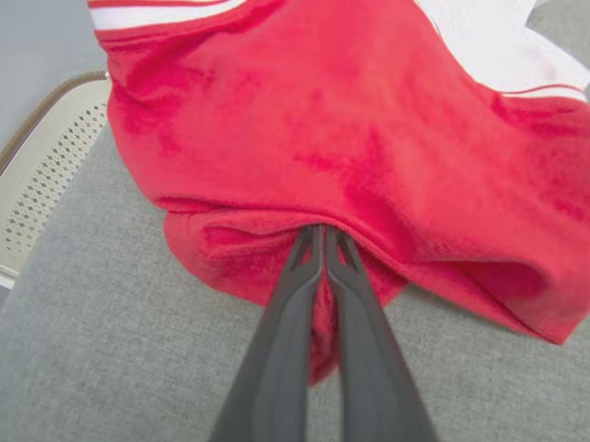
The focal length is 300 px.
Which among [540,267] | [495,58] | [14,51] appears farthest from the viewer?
[14,51]

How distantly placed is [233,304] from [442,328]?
95 millimetres

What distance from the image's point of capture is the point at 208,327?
0.459 ft

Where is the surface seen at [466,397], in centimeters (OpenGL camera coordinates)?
(7.2, -7.4, -12.2)

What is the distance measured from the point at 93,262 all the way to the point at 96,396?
6.2 centimetres

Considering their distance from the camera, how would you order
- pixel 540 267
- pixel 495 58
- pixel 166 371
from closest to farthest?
pixel 540 267, pixel 166 371, pixel 495 58

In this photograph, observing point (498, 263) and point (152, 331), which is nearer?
point (498, 263)

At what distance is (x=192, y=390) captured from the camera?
0.132m

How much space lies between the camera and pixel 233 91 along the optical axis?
143 mm

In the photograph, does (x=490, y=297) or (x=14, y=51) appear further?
(x=14, y=51)

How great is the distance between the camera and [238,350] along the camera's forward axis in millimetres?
135

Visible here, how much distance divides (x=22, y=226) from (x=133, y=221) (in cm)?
38.5

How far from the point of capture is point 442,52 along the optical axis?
0.154 metres

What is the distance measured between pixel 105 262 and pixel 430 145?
16.9 cm

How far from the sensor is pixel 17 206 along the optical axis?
0.413 metres

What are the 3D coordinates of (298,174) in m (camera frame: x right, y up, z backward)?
(0.002, 0.020, -0.129)

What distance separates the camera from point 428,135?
0.136 metres

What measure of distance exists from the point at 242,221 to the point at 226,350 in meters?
0.059

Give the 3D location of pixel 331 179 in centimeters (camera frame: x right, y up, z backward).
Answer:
(1.6, 1.8, -12.8)

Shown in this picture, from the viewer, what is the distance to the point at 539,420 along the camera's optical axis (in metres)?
0.117

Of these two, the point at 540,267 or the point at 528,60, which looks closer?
the point at 540,267

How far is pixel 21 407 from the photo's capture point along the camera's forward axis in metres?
0.139

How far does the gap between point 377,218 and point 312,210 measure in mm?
28
